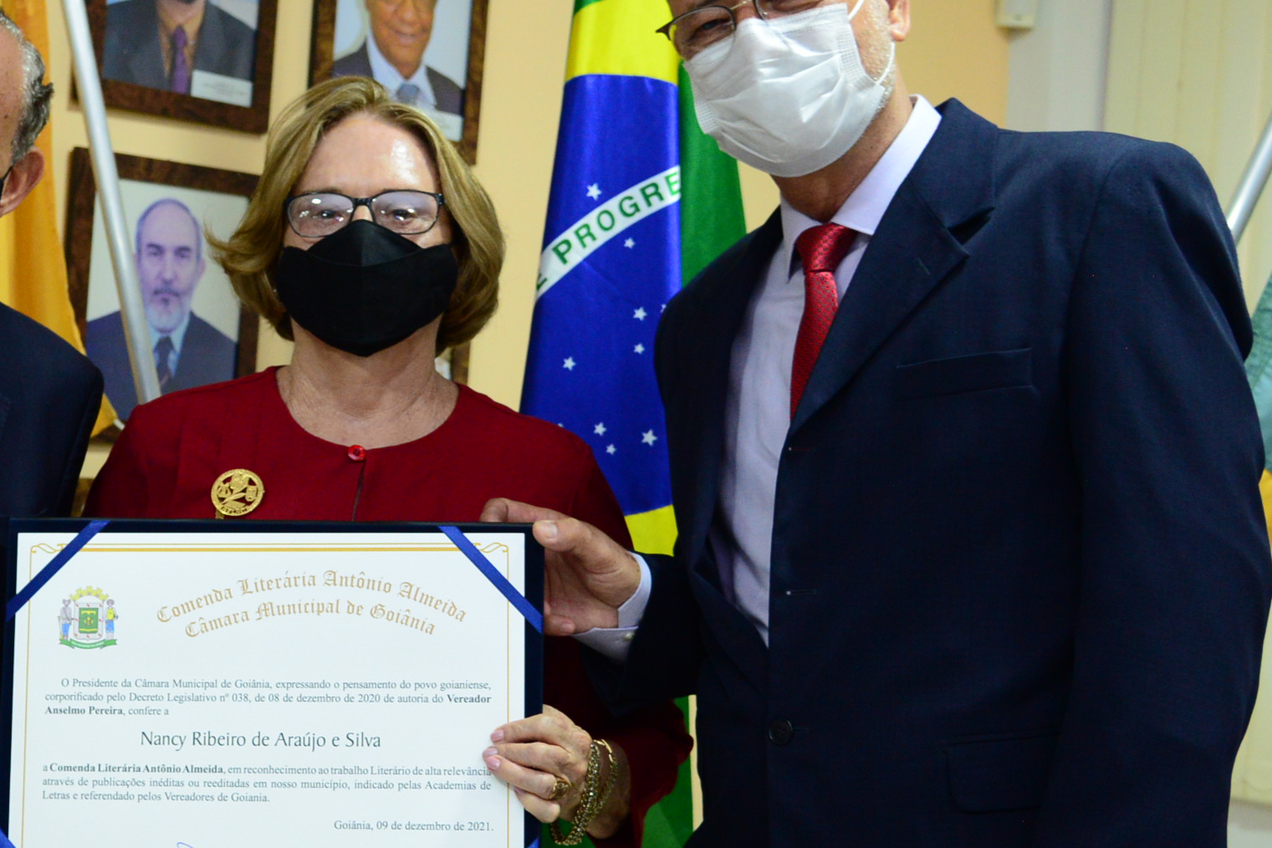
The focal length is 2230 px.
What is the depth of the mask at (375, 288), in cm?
184.0
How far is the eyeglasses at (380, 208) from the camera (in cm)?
187.0
